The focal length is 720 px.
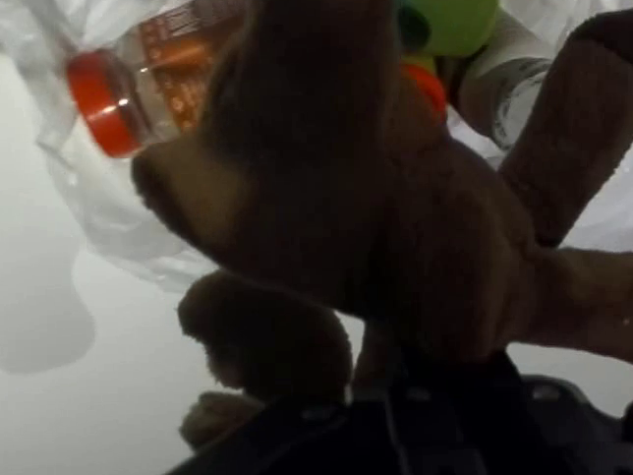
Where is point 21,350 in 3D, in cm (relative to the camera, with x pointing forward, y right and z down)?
(41.7, -17.2, 6.6)

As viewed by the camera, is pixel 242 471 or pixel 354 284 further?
pixel 354 284

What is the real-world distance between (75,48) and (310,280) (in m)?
0.214

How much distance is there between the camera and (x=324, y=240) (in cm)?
13.0

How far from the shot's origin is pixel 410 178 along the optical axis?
5.14 inches

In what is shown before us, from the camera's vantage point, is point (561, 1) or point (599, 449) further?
point (561, 1)

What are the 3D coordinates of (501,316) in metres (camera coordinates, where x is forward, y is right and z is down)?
(0.133, 0.034, 0.015)

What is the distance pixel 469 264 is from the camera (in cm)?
12.7

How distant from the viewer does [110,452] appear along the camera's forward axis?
0.494 m

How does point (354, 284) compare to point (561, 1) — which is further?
point (561, 1)

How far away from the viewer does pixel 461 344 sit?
130 millimetres

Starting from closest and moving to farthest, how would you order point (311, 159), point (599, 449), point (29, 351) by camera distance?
point (599, 449)
point (311, 159)
point (29, 351)

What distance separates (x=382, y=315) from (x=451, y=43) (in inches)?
7.34

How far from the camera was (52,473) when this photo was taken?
0.491 metres

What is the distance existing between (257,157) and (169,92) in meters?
0.182

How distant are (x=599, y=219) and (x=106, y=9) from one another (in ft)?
0.828

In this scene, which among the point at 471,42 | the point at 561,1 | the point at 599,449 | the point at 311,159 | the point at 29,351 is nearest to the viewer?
the point at 599,449

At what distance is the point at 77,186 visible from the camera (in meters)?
0.323

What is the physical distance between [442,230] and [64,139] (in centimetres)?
22.8

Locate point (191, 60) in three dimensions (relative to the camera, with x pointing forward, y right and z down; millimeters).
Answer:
(289, -50, -70)

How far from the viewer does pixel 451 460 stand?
3.91 inches

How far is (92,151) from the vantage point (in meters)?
0.312

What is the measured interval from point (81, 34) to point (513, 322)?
0.772ft
